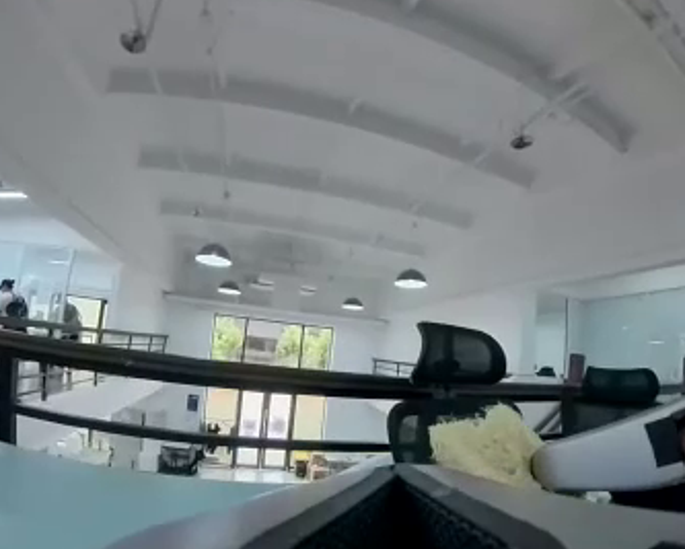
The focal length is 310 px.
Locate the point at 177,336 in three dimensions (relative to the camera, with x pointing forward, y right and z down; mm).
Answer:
(5999, -3529, 1273)

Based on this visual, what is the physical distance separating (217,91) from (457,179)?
3313mm

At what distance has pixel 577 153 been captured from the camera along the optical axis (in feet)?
10.70

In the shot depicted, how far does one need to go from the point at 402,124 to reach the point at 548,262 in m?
2.55

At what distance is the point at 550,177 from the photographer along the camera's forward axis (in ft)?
12.71

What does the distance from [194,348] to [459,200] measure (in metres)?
5.85

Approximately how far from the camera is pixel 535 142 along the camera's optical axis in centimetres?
333.7

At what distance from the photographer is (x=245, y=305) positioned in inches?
249.75

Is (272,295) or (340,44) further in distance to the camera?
(272,295)

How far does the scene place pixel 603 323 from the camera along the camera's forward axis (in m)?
3.89

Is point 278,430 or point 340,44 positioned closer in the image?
point 340,44

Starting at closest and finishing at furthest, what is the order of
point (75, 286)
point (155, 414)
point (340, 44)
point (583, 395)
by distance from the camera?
1. point (583, 395)
2. point (340, 44)
3. point (75, 286)
4. point (155, 414)

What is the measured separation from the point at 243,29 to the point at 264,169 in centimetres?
227.3

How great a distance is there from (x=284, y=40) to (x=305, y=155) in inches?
70.65

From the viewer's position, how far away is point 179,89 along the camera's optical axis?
9.570 feet

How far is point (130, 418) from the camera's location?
219.85 inches

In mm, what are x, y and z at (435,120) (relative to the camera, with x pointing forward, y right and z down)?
(3408, 1074, -1798)

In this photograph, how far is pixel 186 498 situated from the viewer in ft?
1.56

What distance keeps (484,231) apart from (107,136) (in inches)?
227.67

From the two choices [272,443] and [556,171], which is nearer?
[272,443]

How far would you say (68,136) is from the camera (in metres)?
2.50

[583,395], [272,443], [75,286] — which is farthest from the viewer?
[75,286]

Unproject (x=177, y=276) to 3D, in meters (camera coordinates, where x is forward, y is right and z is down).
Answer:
(6.241, -3.585, -0.014)
